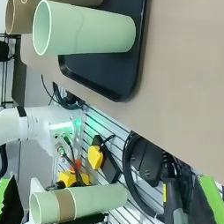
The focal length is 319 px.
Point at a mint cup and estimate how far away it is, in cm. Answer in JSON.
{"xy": [84, 29], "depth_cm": 47.8}
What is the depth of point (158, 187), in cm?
71.1
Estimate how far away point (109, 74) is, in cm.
61.3
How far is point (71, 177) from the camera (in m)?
1.002
